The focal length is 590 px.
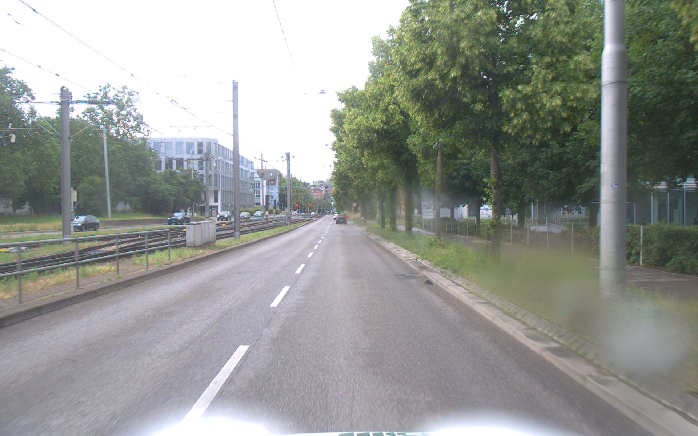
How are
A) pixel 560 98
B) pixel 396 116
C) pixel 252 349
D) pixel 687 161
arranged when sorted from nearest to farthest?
pixel 252 349 → pixel 560 98 → pixel 687 161 → pixel 396 116

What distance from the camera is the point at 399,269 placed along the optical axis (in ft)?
55.7

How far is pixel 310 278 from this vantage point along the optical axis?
1447 centimetres

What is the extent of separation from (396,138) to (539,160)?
9239 mm

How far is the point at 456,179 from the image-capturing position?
40699 mm

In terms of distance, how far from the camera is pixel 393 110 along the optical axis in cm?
3007

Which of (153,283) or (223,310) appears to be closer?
(223,310)

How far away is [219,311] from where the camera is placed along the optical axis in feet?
30.8

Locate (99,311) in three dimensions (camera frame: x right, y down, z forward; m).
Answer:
(-4.08, 1.47, 9.37)

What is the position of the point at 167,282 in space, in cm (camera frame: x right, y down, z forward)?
(-423, 147, 1326)

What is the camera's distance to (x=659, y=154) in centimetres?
1388

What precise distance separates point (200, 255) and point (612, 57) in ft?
47.8

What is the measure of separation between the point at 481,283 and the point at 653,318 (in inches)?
151

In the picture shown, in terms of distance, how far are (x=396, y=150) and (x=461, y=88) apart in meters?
18.8

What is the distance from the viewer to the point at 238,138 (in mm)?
30589

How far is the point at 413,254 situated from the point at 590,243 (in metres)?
6.36

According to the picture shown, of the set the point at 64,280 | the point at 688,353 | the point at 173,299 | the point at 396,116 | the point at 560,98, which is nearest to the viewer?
the point at 688,353

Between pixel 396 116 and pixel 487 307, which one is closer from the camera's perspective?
pixel 487 307

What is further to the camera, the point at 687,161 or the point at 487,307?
the point at 687,161

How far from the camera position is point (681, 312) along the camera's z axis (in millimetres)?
8273

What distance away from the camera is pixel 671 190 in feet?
47.3

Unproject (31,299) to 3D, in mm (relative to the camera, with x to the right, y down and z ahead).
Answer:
(-5334, 1332, 9672)

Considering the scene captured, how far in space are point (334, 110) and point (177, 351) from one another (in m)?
26.3
